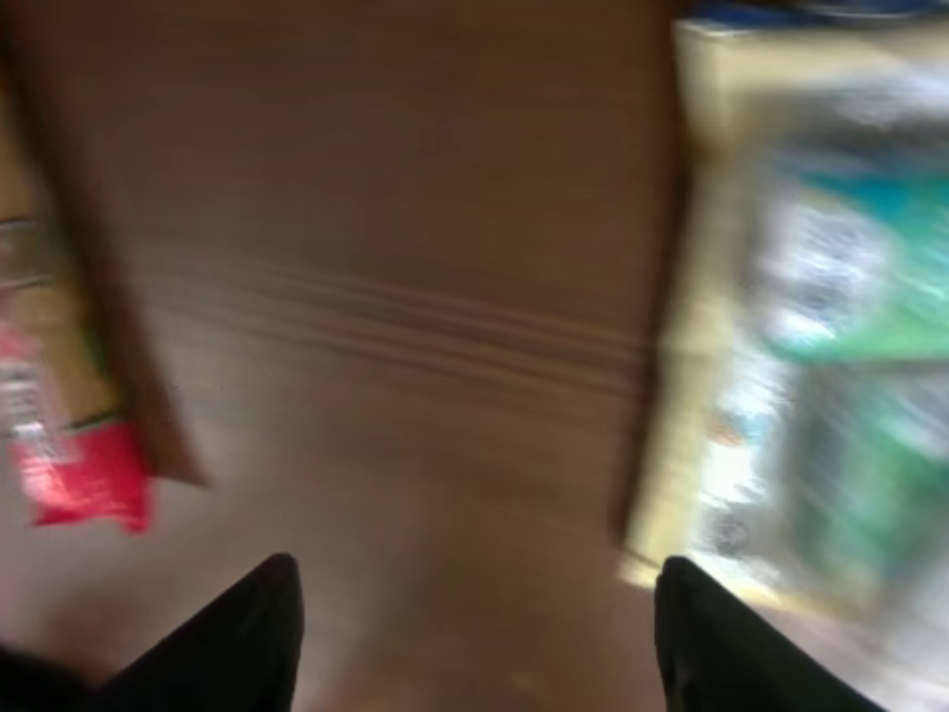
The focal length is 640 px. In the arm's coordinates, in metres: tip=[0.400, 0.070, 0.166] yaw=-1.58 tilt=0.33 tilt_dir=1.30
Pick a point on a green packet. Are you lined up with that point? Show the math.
Green packet: pixel (918, 264)
Going straight down, the gripper lands at: (615, 300)
Offset right in the picture ≈ 0.086 m
Offset up in the picture ≈ 0.030 m
Picture right, in the arm's axes = (cos(yaw), sin(yaw)) = (cos(-1.58), sin(-1.58)) = (-0.009, -1.000)
Picture up, in the arm's axes = (-sin(yaw), cos(yaw)) = (1.000, -0.009)
Move = offset right × picture right + offset up × picture up = 0.086 × (-0.009, -1.000) + 0.030 × (1.000, -0.009) = (0.029, -0.086) m
Goal = tip + move = (0.400, 0.070) + (0.029, -0.086) = (0.429, -0.016) m
Length of the move = √(0.029² + (-0.086)²) = 0.091 m
Lined up (within 0.02 m)? 0.091 ≥ 0.02, so no
